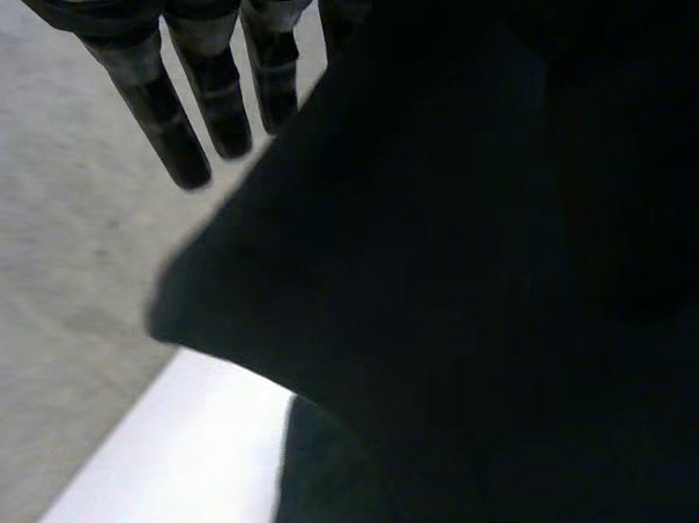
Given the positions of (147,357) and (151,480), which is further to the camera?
(147,357)

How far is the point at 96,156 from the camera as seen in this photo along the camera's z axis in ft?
1.870

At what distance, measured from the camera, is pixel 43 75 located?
1.790 feet

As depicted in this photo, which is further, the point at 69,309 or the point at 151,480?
the point at 69,309

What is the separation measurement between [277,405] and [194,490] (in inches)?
3.17

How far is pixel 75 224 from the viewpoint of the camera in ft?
1.769

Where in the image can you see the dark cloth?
[469, 285]

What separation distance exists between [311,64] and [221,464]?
75.7 cm

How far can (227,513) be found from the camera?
10.71 inches

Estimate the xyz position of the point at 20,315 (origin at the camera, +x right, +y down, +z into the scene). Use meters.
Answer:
(-0.353, 0.058, 0.486)

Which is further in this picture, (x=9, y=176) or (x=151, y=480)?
(x=9, y=176)

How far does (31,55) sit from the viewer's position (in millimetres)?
541

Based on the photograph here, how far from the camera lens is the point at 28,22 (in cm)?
54.6

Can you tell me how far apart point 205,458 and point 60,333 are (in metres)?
0.283

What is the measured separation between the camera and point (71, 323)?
0.516m

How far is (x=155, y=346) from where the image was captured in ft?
1.886

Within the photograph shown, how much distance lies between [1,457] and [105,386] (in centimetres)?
11.1

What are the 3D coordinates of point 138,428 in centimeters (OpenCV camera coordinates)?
(-22.2, 17.6, 47.4)
